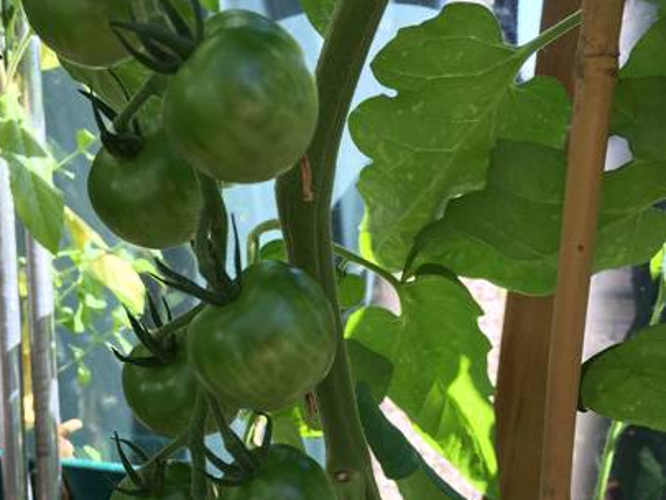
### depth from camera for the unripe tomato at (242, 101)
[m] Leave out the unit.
0.265

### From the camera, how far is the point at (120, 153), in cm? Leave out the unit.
30.3

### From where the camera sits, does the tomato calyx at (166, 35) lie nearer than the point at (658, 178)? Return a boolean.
true

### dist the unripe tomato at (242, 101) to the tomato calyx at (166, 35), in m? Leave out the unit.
0.021

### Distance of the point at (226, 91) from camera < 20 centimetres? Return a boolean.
false

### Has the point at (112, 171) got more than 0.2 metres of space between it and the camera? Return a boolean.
true

